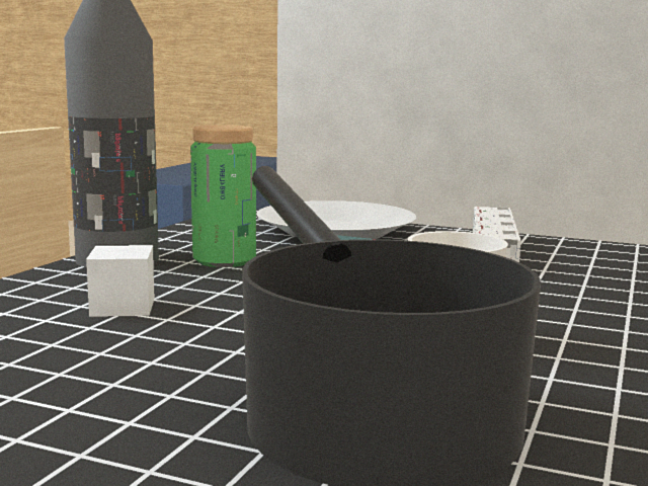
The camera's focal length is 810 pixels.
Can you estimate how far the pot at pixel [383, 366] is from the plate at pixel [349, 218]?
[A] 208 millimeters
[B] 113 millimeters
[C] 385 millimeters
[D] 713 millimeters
D

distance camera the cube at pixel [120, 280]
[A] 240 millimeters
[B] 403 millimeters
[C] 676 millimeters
C

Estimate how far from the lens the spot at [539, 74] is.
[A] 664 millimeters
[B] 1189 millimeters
B

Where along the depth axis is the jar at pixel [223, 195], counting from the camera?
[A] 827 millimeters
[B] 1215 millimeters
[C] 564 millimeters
A

